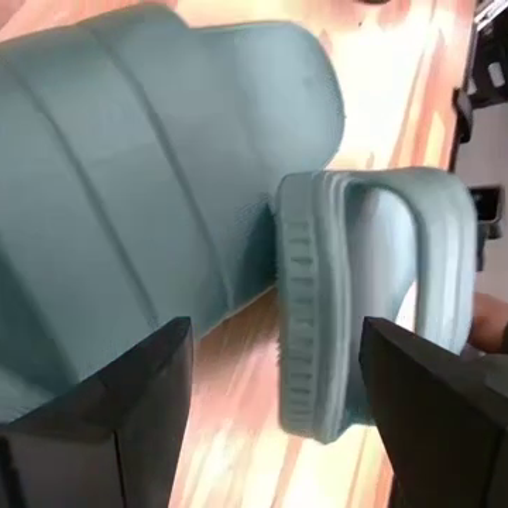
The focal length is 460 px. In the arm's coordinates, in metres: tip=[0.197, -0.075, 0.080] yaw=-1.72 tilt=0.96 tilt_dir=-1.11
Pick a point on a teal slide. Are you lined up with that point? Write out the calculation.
Teal slide: pixel (28, 198)
Where the gripper would land if lowered vertically: (78, 332)
Offset right in the image ~ -0.045 m
Offset up in the image ~ 0.032 m
Image right, in the arm's axes = (cos(yaw), sin(yaw)) = (cos(-1.72), sin(-1.72)) = (-0.149, -0.989)
Image up, in the arm's axes = (-sin(yaw), cos(yaw)) = (0.989, -0.149)
Move = offset right * image right + offset up * image up = -0.045 * (-0.149, -0.989) + 0.032 * (0.989, -0.149) = (0.038, 0.040) m
Goal = tip + move = (0.197, -0.075) + (0.038, 0.040) = (0.235, -0.035) m
Length of the move = sqrt(0.038**2 + 0.040**2) = 0.055 m
Lined up (within 0.02 m)? 0.055 >= 0.02, so no
